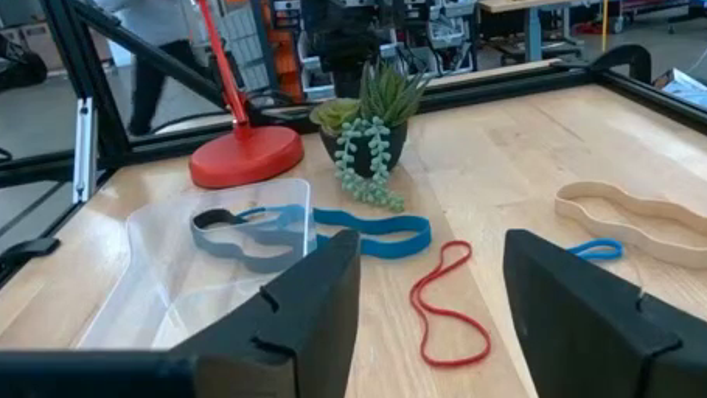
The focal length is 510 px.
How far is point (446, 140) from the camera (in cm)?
63.8
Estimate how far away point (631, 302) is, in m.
0.07
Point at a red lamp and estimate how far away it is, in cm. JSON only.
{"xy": [246, 157], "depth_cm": 60.2}
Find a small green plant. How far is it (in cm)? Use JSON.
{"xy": [336, 112], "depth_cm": 55.3}
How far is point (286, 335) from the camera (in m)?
0.06
